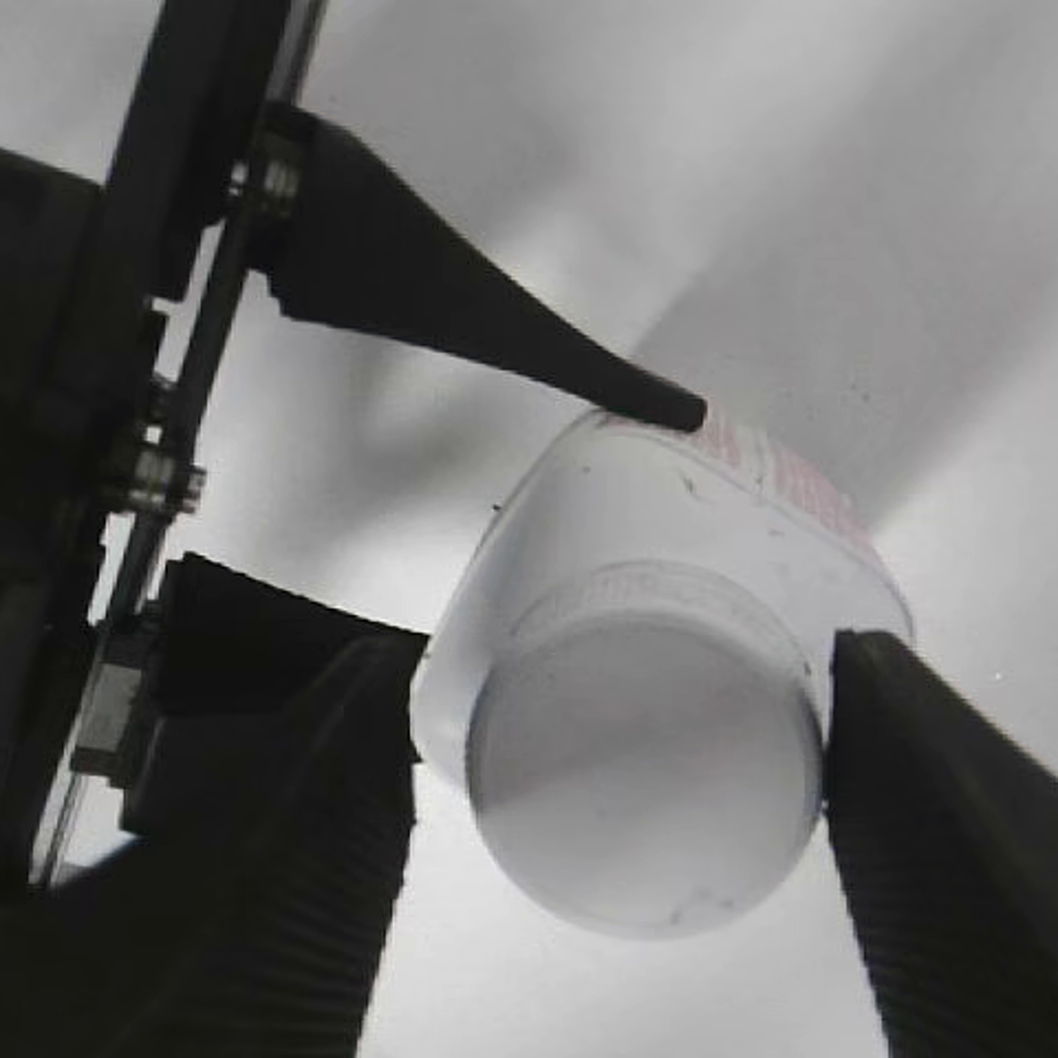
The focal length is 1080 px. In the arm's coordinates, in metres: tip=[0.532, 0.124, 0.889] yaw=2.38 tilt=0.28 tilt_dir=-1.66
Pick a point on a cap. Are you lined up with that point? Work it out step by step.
Cap: at (644, 779)
Going straight down, the gripper lands at: (620, 716)
Offset right in the picture ~ 0.003 m
Offset up in the picture ~ -0.004 m
Picture right, in the arm's axes = (cos(yaw), sin(yaw)) = (cos(2.38), sin(2.38)) = (-0.724, 0.690)
Picture up, in the arm's axes = (-sin(yaw), cos(yaw)) = (-0.690, -0.724)
Move = offset right * picture right + offset up * picture up = 0.003 * (-0.724, 0.690) + (-0.004) * (-0.690, -0.724) = (0.001, 0.005) m
New position = tip + move = (0.532, 0.124) + (0.001, 0.005) = (0.533, 0.129) m
Distance to move = sqrt(0.001**2 + 0.005**2) = 0.005 m
Lined up (within 0.02 m)? 0.005 < 0.02, so yes
